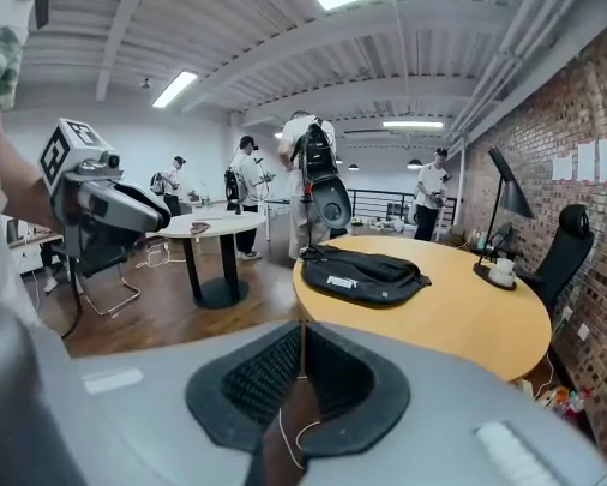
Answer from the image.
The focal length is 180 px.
camera distance: point (223, 82) less than point (168, 108)?
Answer: yes
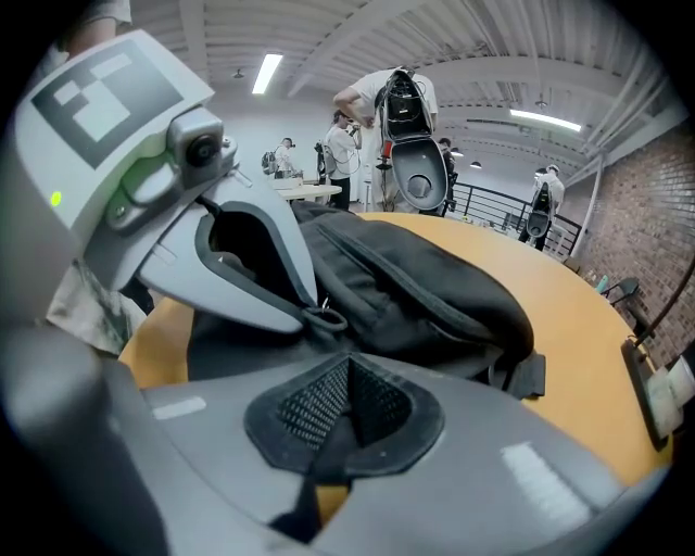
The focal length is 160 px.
camera distance: point (442, 169) less than point (453, 228)?
Answer: no
